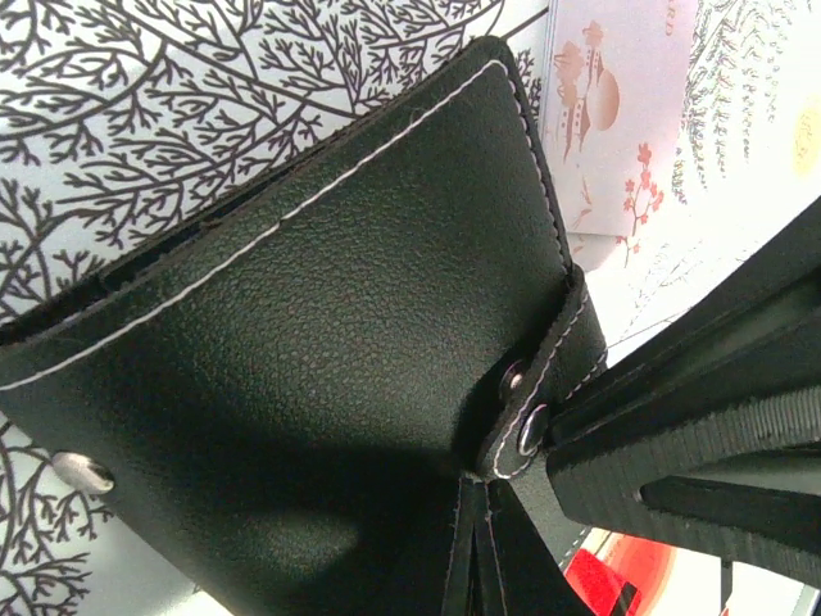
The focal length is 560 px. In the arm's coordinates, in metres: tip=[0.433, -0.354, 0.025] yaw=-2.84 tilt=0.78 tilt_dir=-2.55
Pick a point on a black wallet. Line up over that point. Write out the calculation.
Black wallet: pixel (271, 365)
Going straight down, the gripper lands at: (415, 471)
Gap right in the picture ≈ -0.032 m
Gap up in the picture ≈ 0.034 m
Picture right, in the arm's axes = (cos(yaw), sin(yaw)) = (cos(-2.84), sin(-2.84)) = (-0.955, -0.297)
Picture up, in the arm's axes = (-sin(yaw), cos(yaw)) = (0.297, -0.955)
Move = gap right × picture right + gap up × picture up = -0.032 × (-0.955, -0.297) + 0.034 × (0.297, -0.955) = (0.041, -0.023) m
Target = tip + move = (0.433, -0.354) + (0.041, -0.023) = (0.474, -0.377) m
Distance to move = √(0.041² + (-0.023)²) = 0.047 m
Lined up already (within 0.02 m)? 0.047 ≥ 0.02, so no
